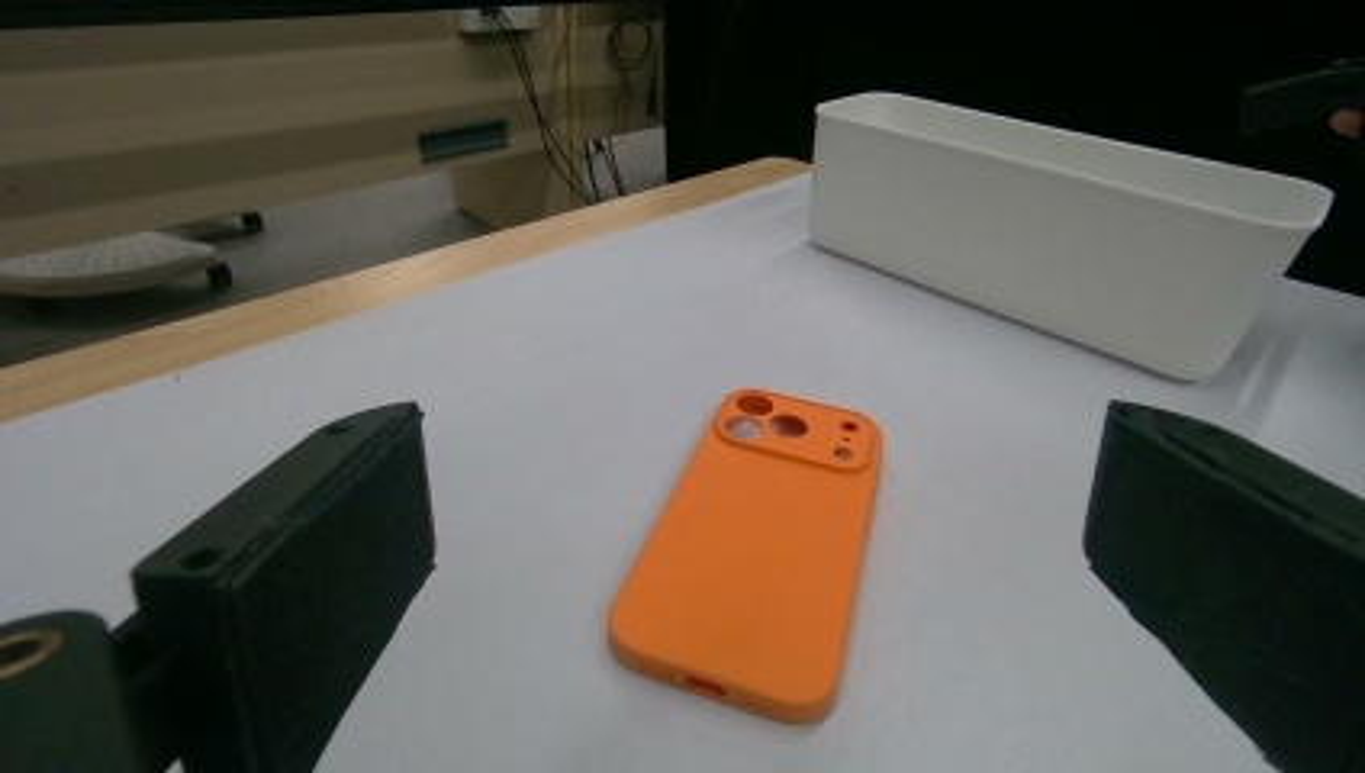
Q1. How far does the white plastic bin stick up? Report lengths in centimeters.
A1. approx. 9.5 centimetres

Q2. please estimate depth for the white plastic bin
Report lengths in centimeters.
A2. approx. 35.4 centimetres

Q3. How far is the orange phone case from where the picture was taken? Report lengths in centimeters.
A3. approx. 23.5 centimetres

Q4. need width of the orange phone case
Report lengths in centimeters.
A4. approx. 7.2 centimetres

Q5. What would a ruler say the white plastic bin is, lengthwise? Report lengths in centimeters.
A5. approx. 25.6 centimetres

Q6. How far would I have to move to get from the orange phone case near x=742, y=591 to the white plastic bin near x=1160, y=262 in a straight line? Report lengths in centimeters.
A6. approx. 28.6 centimetres

